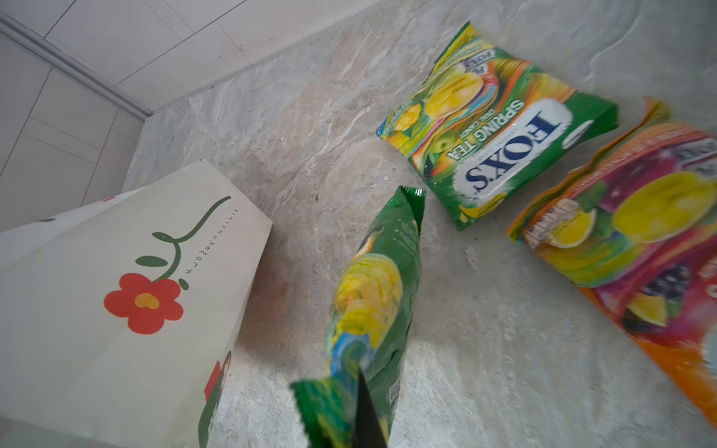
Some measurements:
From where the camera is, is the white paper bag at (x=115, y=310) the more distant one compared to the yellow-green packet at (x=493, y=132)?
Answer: no
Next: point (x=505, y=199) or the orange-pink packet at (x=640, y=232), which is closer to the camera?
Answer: the orange-pink packet at (x=640, y=232)
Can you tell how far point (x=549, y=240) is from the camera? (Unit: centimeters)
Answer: 17.8 centimeters
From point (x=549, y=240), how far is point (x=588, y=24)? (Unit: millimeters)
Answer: 211 millimeters
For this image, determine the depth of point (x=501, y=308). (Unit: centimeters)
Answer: 20.6 centimeters
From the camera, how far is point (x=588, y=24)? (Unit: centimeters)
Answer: 23.3 centimeters
